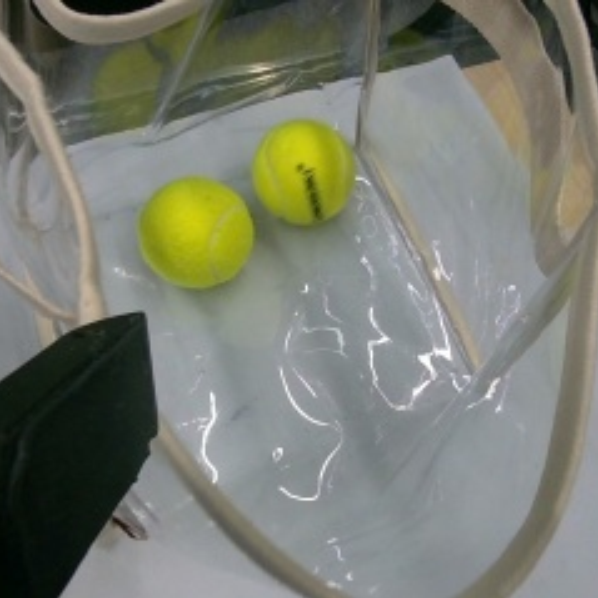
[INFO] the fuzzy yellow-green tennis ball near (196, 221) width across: 6.5 centimeters
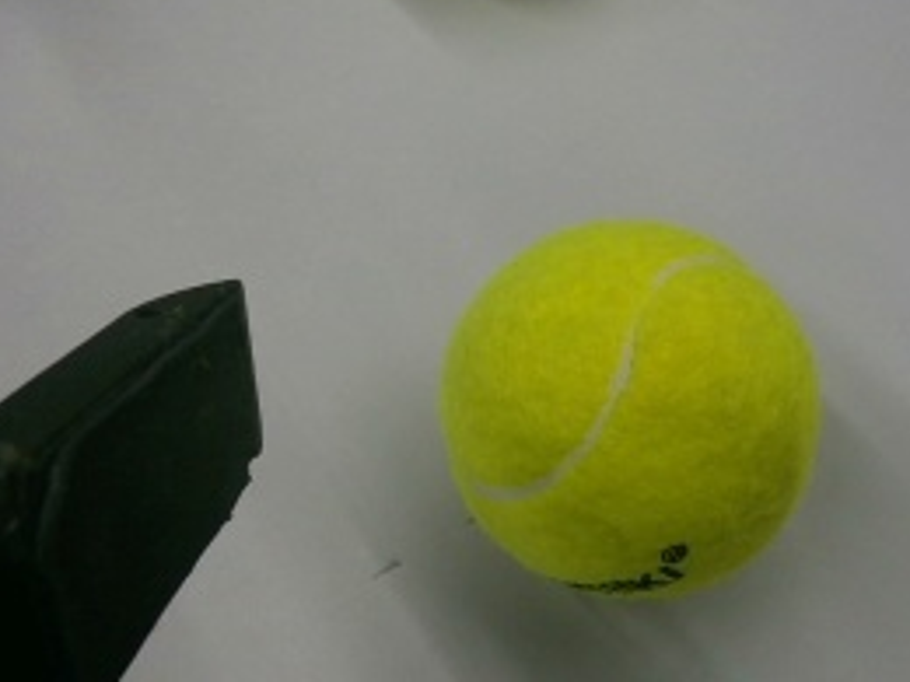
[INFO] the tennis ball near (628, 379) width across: 6.1 centimeters
